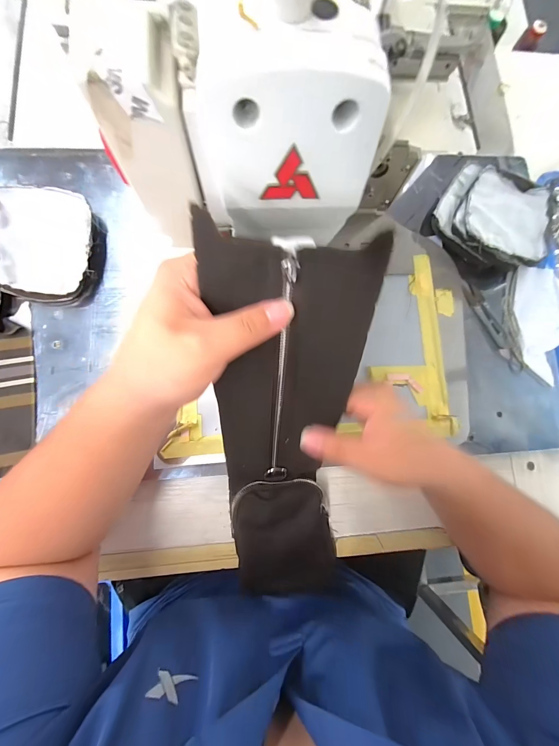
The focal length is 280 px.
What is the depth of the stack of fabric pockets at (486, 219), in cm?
40.2
